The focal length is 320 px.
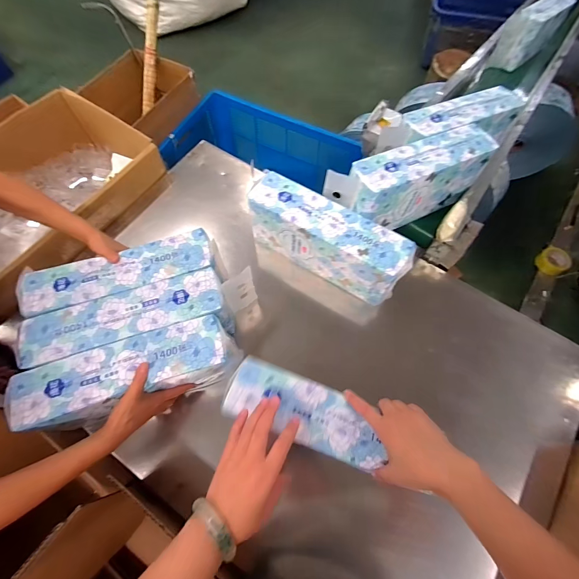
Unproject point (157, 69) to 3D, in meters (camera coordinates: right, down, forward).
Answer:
(-0.590, -0.985, 1.434)

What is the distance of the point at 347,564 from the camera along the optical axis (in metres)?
0.621

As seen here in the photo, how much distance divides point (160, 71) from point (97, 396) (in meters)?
1.512

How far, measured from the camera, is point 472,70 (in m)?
1.081

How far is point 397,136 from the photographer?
0.714m

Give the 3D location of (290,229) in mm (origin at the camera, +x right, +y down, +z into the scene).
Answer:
(3, -124, 657)

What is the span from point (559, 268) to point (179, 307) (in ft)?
5.584

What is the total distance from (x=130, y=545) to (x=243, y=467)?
26.80 inches

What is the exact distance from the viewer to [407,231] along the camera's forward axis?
792 millimetres

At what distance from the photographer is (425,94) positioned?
162.9 cm

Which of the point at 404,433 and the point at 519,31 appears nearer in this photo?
the point at 404,433

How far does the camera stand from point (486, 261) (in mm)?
1851

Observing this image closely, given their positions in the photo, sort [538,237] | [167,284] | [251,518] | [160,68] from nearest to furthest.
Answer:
[251,518], [167,284], [160,68], [538,237]

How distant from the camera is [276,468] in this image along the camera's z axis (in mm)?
405

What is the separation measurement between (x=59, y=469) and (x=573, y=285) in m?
2.038

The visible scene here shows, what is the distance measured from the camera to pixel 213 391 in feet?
2.294

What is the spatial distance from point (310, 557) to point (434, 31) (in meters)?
2.844

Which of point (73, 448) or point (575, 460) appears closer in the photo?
point (73, 448)

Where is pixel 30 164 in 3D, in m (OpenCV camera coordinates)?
(-0.758, -0.366, 0.939)

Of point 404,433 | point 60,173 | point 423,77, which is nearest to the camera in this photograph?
point 404,433

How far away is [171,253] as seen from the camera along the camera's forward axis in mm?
605

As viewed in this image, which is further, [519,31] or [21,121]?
[519,31]

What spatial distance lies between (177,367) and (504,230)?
1998mm
